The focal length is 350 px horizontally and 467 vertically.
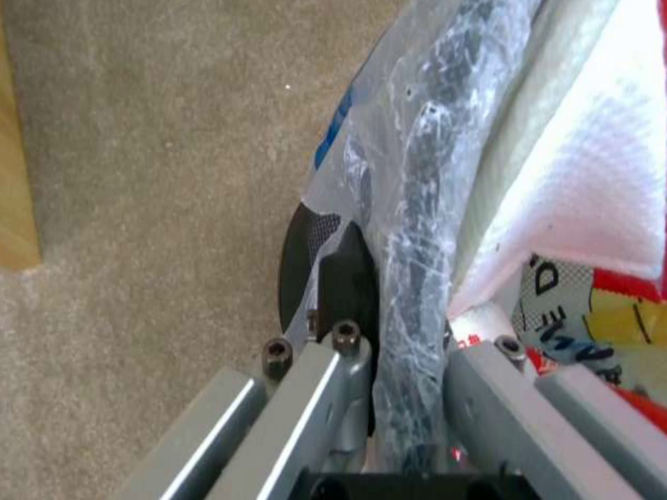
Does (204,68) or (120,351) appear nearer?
(120,351)

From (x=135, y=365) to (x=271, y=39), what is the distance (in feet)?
1.090

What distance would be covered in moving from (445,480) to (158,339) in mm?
347

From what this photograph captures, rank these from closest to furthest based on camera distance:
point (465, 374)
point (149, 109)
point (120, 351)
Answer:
1. point (465, 374)
2. point (120, 351)
3. point (149, 109)

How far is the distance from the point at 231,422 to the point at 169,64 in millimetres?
428

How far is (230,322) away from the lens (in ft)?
1.196

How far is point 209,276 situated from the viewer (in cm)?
37.0

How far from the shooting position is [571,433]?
0.068 m

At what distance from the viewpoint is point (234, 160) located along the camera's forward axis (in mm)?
404

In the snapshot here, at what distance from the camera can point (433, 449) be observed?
0.097m

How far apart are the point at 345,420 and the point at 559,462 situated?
0.054 meters

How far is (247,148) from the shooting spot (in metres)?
0.410

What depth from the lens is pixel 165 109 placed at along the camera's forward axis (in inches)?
15.78

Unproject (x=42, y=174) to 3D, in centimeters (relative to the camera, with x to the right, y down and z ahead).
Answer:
(-30.5, -6.0, 35.9)

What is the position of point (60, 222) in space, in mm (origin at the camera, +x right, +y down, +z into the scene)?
(-281, -21, 352)

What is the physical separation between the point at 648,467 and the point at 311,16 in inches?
19.67

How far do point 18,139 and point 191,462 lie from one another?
1.424 ft

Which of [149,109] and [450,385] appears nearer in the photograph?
[450,385]

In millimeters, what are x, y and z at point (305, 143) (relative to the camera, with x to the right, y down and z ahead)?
(-35, -99, 429)

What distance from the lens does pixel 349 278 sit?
4.55 inches

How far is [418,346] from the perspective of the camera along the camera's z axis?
0.307 feet

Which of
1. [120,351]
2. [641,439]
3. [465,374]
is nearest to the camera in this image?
[641,439]

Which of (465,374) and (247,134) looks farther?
(247,134)
